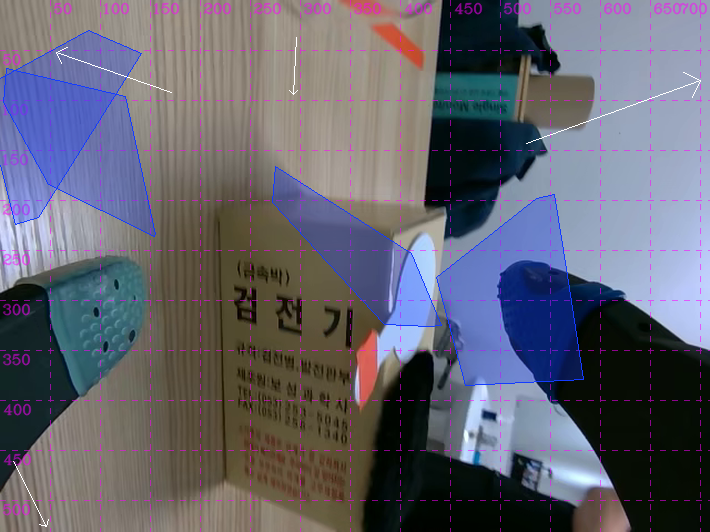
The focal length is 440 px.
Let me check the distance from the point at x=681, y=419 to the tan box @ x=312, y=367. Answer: 18.4cm.
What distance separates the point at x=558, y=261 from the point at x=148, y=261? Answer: 173.0cm.
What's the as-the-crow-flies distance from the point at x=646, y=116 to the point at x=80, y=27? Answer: 130.8cm.
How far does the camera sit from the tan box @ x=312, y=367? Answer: 22.9cm.
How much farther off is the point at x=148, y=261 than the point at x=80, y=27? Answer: 4.4cm.
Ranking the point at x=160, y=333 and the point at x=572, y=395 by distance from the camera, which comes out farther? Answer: The point at x=160, y=333.
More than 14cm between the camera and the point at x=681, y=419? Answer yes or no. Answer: No.
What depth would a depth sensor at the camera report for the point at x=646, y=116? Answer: 111.5cm.
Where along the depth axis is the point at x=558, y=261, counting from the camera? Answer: 169.8cm.
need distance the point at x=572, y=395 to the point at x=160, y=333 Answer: 19.3cm.
